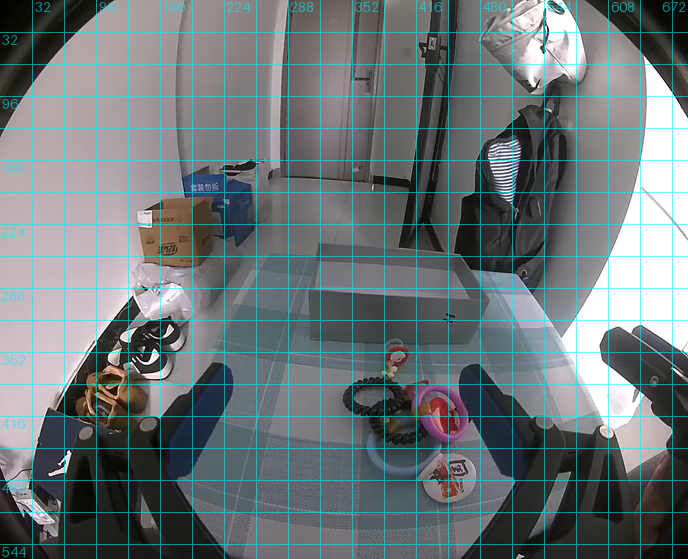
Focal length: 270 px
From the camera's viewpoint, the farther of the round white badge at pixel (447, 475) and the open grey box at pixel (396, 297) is the open grey box.
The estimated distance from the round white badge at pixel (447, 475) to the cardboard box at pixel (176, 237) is 970 millimeters.
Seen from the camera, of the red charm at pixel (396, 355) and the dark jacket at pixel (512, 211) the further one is the dark jacket.
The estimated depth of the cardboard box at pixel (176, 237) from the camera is 776 millimeters.
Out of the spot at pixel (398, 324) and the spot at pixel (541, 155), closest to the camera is the spot at pixel (398, 324).
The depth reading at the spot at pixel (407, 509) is 138 millimeters.
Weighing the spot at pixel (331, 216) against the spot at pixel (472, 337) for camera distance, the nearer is the spot at pixel (472, 337).
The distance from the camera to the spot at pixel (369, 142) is 2108 millimeters.
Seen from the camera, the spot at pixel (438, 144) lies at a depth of 1224 millimeters.
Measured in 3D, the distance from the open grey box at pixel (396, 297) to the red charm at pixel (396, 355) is 55 millimeters.
